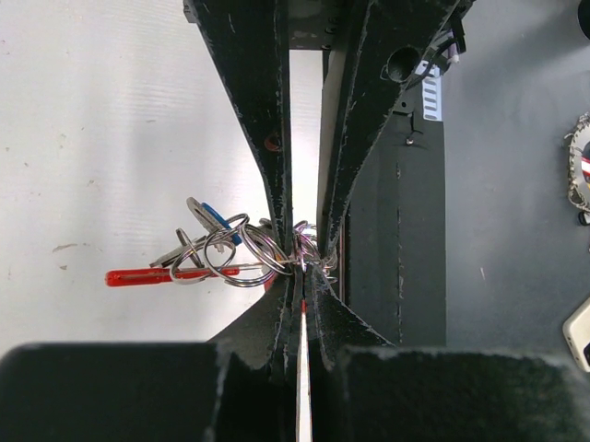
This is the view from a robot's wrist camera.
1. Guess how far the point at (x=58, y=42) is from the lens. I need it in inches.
Around 13.1 in.
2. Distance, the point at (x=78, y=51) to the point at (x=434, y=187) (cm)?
Around 38.3 cm.
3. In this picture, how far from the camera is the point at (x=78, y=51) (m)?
Around 0.339 m.
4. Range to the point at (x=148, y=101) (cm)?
Around 35.6 cm.
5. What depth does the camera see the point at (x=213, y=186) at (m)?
Around 0.371 m.
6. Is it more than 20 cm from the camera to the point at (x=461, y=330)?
Yes.
